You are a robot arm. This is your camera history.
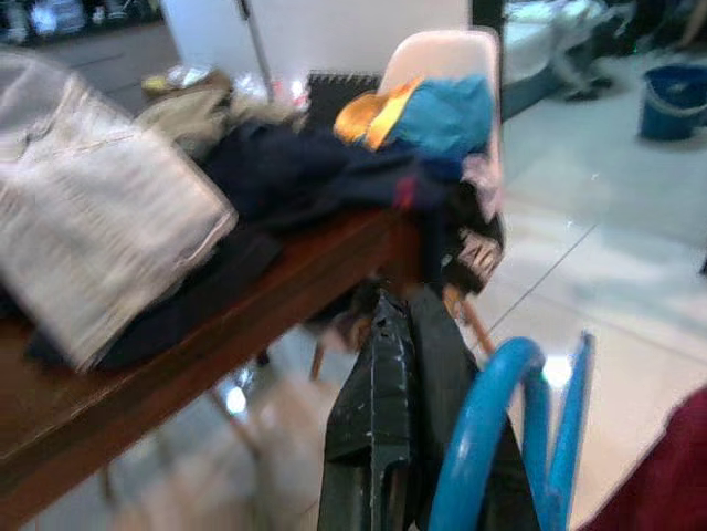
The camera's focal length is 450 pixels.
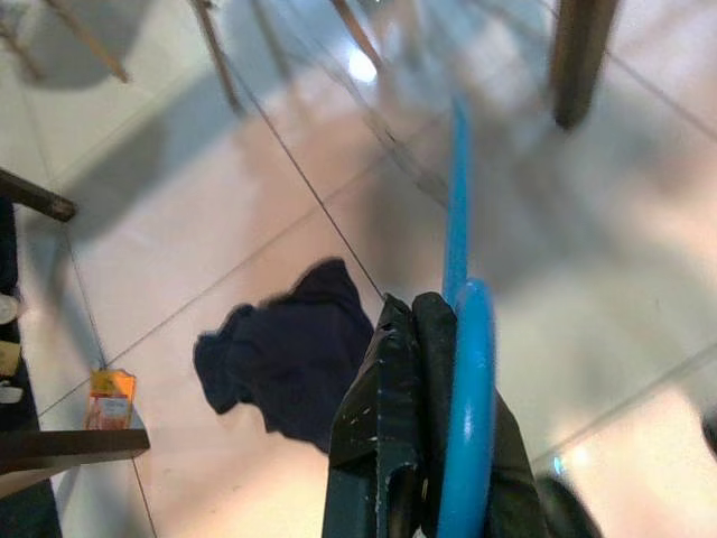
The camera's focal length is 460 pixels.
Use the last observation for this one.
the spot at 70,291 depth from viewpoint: 101.2 centimeters
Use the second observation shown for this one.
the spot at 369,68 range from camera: 95.2 centimeters
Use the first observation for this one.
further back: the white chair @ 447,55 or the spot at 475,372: The white chair @ 447,55
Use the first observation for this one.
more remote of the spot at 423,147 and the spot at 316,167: The spot at 423,147
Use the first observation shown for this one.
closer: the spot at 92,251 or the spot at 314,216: The spot at 92,251
